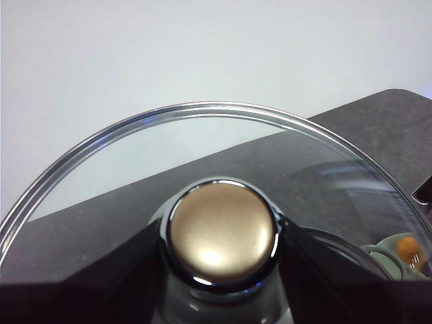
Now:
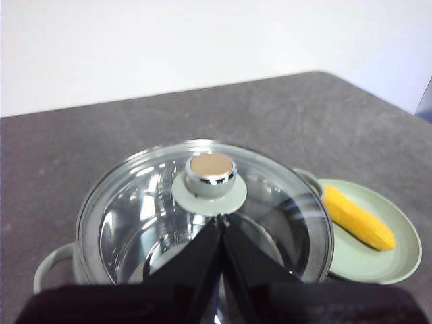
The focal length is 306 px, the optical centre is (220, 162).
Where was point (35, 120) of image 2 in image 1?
[140, 187]
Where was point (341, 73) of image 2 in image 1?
[419, 85]
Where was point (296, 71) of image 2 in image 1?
[367, 95]
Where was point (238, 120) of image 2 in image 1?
[312, 164]
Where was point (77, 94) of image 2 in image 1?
[169, 159]
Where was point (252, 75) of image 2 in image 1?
[321, 109]
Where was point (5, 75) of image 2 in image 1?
[115, 156]
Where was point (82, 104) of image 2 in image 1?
[173, 166]
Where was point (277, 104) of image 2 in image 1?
[350, 139]
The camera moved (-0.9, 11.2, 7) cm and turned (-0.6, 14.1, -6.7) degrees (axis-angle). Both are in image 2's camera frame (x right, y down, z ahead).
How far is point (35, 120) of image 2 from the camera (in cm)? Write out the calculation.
Same point in image 1: (140, 187)
Lens distortion: small
Without the rotation = (140, 187) rotated by (0.6, -14.1, 6.7) degrees = (50, 171)
Shift in y = 171 - 120 = 51 px
Pixels from centre = 171 - 162 = 9 px
Depth = (focal length * move down - pixels from centre * move ahead) / shift = (306 * 11.2 - 9 * 7) / 51 = (3427.2 - 63) / 51 = 3364.2 / 51 = 66.0 cm
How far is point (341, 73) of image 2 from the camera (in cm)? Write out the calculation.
Same point in image 1: (419, 85)
Lens distortion: small
Without the rotation = (419, 85) rotated by (0.6, -14.1, 6.7) degrees = (332, 108)
Shift in y = 108 - 73 = 35 px
Pixels from centre = 108 - 162 = -54 px
Depth = (focal length * move down - pixels from centre * move ahead) / shift = (306 * 11.2 - (-54) * 7) / 35 = (3427.2 - (-378)) / 35 = 3805.2 / 35 = 108.7 cm
